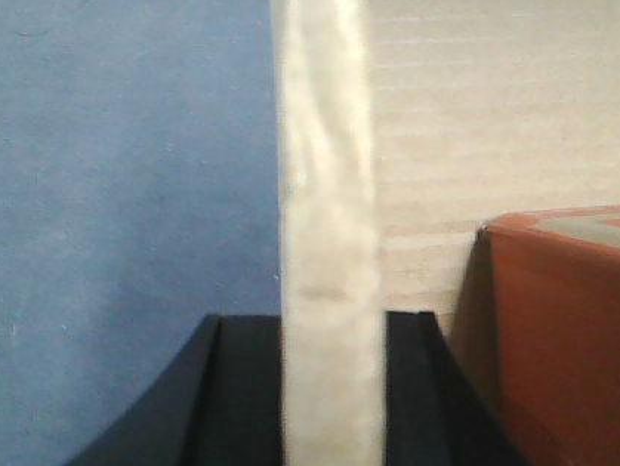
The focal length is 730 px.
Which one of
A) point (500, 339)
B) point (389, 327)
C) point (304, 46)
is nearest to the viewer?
point (304, 46)

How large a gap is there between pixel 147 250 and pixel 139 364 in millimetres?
97

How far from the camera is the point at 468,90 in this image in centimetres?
25.0

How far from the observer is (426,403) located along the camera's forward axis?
87 millimetres

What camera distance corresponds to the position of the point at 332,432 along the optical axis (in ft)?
0.25

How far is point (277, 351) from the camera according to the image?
0.10m

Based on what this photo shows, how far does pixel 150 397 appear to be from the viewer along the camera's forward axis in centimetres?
9.0

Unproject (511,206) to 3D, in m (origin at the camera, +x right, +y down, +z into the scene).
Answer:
(0.069, -0.009, 0.253)

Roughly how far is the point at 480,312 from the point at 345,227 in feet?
0.60

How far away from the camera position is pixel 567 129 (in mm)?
258

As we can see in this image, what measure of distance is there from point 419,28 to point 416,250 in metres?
0.08

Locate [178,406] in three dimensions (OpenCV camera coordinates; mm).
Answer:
(-15, 19, 86)

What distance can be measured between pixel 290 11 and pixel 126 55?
703 mm

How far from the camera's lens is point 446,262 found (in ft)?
0.82

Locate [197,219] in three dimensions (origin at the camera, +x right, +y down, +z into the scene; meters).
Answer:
(-0.090, -0.011, 0.592)

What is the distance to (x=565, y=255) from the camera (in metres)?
0.17

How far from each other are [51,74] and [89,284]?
26.4 centimetres

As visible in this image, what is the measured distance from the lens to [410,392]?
0.09 m

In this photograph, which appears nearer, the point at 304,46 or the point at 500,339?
the point at 304,46

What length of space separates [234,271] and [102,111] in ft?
0.74

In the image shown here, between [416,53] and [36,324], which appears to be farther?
[36,324]

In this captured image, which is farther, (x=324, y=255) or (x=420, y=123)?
(x=420, y=123)

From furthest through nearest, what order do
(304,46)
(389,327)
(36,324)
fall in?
1. (36,324)
2. (389,327)
3. (304,46)
